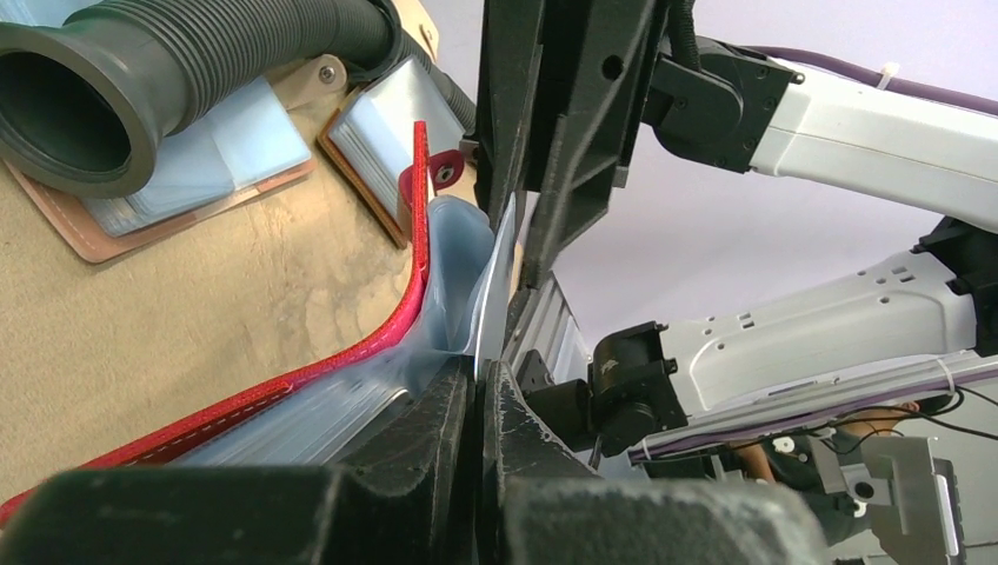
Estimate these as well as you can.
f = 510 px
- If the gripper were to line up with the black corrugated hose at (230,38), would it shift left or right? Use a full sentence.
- Relative to the gripper, the black corrugated hose at (230,38) is on the left.
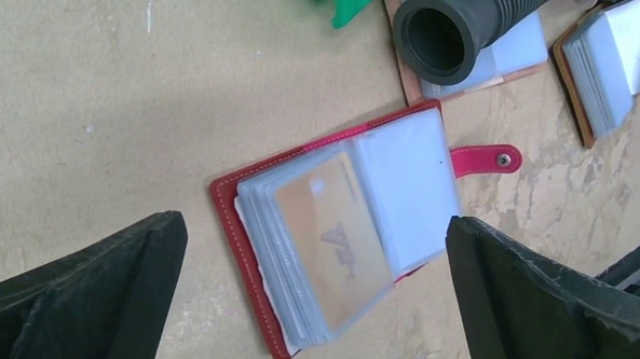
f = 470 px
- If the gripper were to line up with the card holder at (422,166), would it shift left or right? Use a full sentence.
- Relative to the gripper, the card holder at (422,166) is on the right.
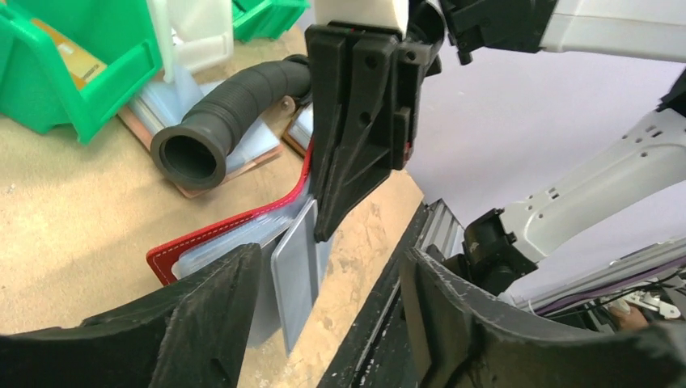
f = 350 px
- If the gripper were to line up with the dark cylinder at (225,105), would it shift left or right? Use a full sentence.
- Relative to the gripper, the dark cylinder at (225,105) is on the left.
